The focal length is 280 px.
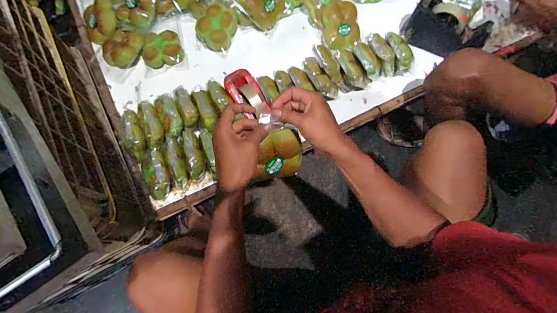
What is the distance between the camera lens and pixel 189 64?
792mm

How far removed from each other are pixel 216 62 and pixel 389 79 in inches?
18.94

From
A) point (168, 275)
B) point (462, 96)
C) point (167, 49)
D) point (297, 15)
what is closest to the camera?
point (168, 275)

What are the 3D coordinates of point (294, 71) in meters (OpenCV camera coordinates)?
(0.040, -0.206, 0.692)

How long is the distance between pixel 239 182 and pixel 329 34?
0.571 meters

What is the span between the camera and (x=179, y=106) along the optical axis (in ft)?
2.117

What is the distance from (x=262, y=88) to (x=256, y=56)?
0.607 ft

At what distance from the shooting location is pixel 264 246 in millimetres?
942

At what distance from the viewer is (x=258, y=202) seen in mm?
974

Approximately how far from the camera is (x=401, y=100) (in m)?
0.753

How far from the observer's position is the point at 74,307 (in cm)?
88.7

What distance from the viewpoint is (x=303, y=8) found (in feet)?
2.747

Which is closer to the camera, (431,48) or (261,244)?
(431,48)

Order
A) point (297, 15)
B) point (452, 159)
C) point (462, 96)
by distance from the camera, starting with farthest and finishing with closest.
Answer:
point (297, 15)
point (462, 96)
point (452, 159)

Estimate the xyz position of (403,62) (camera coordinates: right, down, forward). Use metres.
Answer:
(0.312, -0.234, 0.709)

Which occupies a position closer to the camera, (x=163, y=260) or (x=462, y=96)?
(x=163, y=260)

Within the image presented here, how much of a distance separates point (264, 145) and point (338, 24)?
48.4 cm

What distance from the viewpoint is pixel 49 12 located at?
105.1 centimetres

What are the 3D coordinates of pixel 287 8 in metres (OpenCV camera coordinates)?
(0.026, -0.433, 0.833)

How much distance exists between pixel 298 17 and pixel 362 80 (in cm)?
29.2

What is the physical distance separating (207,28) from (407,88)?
56.8 centimetres

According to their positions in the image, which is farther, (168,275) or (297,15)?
(297,15)

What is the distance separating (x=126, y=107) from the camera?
0.740m
